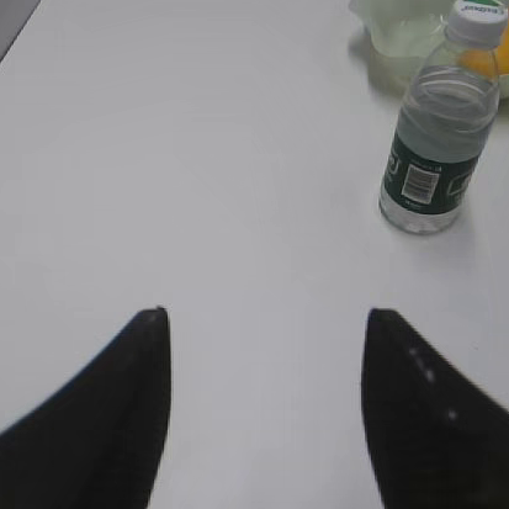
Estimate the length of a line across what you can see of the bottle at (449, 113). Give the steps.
True span ≈ 5.5 cm
Edge pixels: (404, 98), (489, 128)
Span in the image = √((489 - 404)² + (128 - 98)²) = 90 px
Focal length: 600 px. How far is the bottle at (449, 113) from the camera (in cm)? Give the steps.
Depth = focal length · true span / span in the image = 600 · 5.5 / 90 = 36.7 cm
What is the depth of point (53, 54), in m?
0.60
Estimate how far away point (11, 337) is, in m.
0.39
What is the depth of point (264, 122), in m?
0.54
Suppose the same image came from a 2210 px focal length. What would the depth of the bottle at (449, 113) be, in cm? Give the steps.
Depth = focal length · true span / span in the image = 2210 · 5.5 / 90 = 135.1 cm
